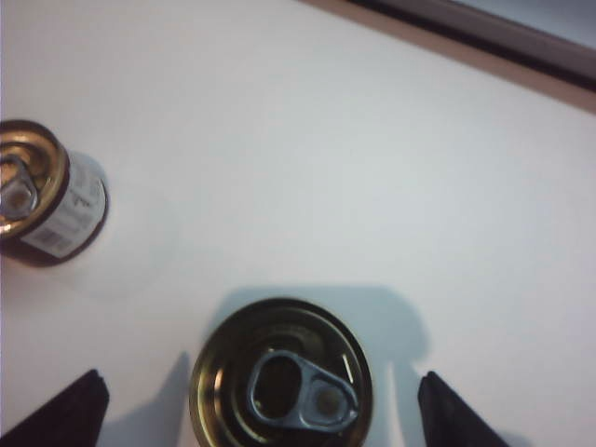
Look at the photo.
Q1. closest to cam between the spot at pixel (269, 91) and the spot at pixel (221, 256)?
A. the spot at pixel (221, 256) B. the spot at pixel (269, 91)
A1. A

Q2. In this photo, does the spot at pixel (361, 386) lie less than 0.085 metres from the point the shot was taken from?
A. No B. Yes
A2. A

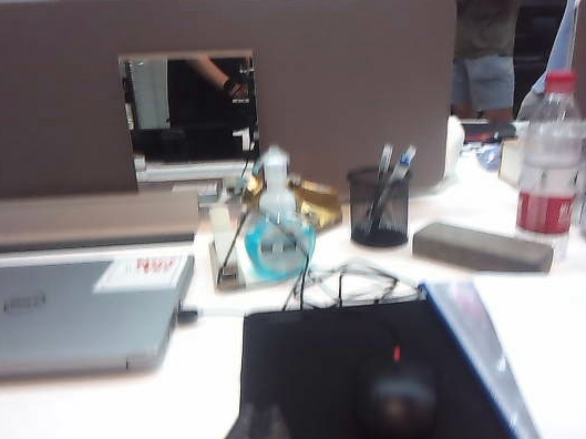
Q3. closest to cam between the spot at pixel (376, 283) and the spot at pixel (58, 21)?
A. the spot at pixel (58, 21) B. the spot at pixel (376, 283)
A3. B

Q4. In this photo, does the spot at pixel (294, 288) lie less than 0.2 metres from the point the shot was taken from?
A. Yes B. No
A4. B

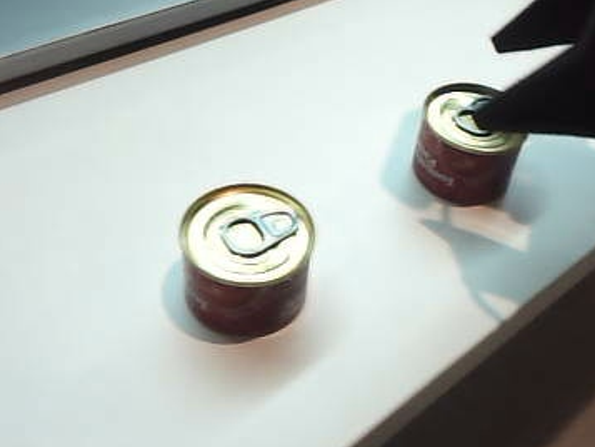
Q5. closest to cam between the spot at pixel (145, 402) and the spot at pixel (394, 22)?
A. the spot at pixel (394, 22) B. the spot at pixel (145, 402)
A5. B

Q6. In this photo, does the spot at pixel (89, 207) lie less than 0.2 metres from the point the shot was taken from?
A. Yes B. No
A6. B

